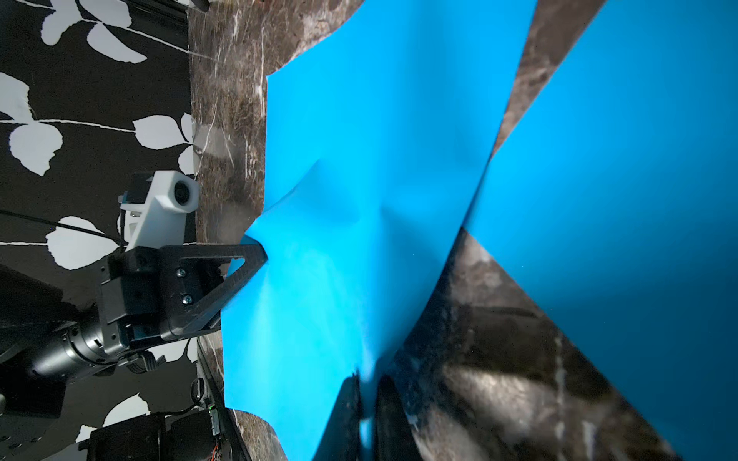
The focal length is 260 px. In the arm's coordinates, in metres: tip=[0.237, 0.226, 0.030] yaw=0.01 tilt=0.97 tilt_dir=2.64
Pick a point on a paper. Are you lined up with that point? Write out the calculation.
Paper: at (359, 160)
Going straight down, the gripper lands at: (407, 364)
Gap right in the picture ≈ -0.019 m
Gap up in the picture ≈ 0.080 m
Picture right, in the arm's axes = (cos(yaw), sin(yaw)) = (cos(0.01), sin(0.01)) = (1.000, 0.010)
Picture up, in the arm's axes = (-sin(yaw), cos(yaw)) = (-0.010, 1.000)
Move = gap right · picture right + gap up · picture up = -0.019 · (1.000, 0.010) + 0.080 · (-0.010, 1.000) = (-0.020, 0.080) m
New position = tip + move = (0.237, 0.226) + (-0.020, 0.080) = (0.217, 0.306) m
Distance to move = √((-0.020)² + 0.080²) = 0.082 m
Lined up (within 0.02 m)? 0.082 ≥ 0.02, so no
